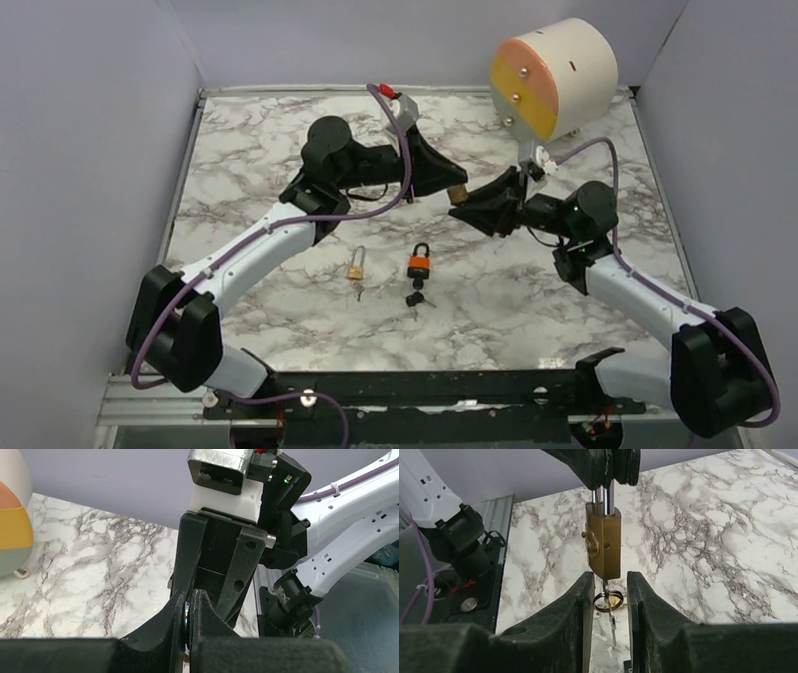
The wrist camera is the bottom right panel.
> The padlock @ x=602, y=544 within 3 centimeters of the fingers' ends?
No
